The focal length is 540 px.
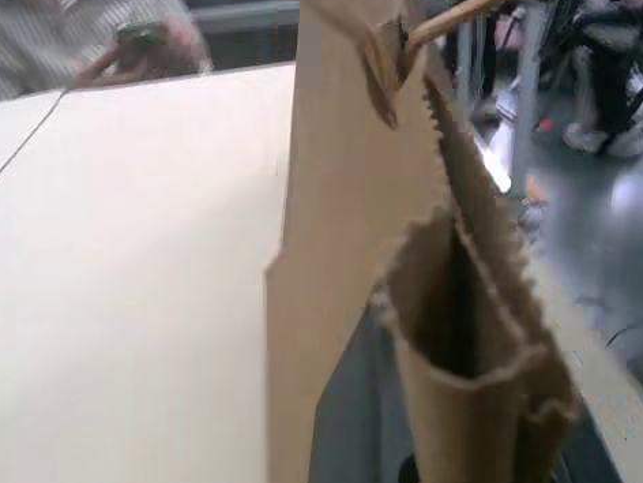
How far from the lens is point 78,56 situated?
3.125 ft

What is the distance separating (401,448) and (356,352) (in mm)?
16

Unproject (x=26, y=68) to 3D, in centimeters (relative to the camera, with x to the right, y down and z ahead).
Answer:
(-50.2, -29.5, 94.6)

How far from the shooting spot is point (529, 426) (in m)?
0.049

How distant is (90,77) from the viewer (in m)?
0.954

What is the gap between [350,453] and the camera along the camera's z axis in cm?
6.2

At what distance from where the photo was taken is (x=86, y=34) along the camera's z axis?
3.127 ft

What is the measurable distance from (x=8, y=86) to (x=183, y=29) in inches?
12.17

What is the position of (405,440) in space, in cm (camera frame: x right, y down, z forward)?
(1.0, 2.3, 6.0)

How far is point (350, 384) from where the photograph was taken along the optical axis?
0.227 feet

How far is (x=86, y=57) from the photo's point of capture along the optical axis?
95.5 centimetres

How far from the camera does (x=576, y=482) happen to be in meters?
0.059

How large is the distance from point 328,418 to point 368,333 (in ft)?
0.041

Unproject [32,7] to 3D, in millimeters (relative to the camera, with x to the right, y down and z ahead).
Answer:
(-491, -399, 942)

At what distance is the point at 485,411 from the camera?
1.89 inches
